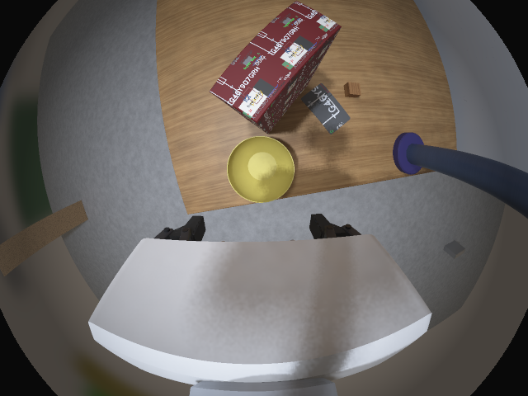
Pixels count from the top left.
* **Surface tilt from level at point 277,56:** 0 degrees
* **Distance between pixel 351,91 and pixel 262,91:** 23 centimeters
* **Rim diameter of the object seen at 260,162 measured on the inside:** 10 centimeters
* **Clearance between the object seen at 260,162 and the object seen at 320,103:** 9 centimeters
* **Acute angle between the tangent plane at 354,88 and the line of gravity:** 90 degrees
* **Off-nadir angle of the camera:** 18 degrees
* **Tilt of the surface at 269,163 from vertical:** 90 degrees
